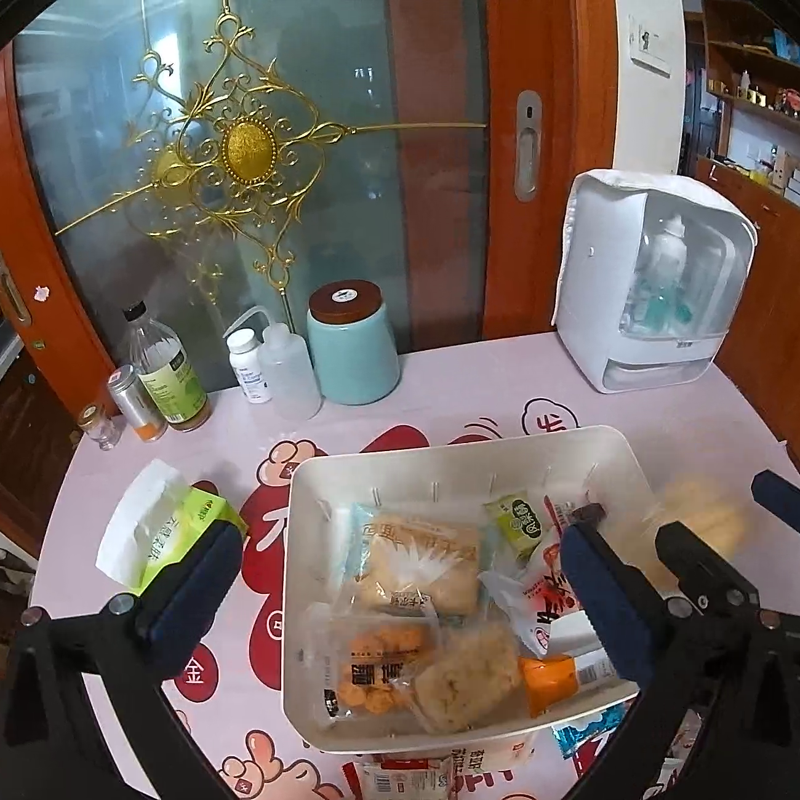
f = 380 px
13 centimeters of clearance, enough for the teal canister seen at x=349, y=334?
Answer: Yes.
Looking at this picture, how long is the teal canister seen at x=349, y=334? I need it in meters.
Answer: My estimate is 0.159 meters.
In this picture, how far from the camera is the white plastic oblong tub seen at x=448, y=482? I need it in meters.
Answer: The depth is 0.367 meters.
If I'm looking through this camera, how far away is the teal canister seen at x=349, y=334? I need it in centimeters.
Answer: Close to 42.1 centimeters.
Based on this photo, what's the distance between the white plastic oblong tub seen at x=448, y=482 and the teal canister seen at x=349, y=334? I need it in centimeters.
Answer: Roughly 19.6 centimeters in a straight line.
